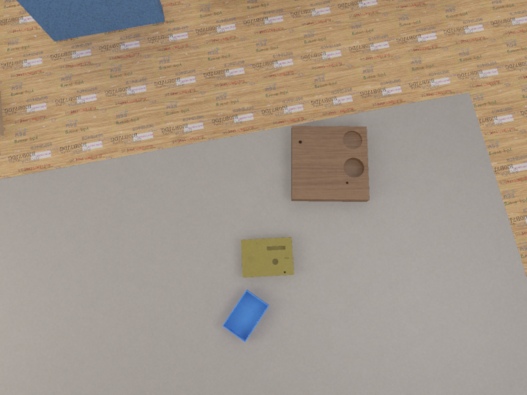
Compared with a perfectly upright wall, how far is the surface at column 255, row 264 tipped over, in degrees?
Around 89°.
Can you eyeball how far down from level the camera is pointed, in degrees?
Around 79°.
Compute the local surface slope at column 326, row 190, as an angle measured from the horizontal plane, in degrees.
Around 0°.
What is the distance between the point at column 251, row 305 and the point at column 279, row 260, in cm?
Around 13.5 cm.
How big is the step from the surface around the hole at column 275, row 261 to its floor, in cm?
Around 0.9 cm.
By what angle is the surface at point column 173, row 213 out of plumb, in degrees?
Around 90°.
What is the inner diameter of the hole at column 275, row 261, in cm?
Around 1.6 cm.
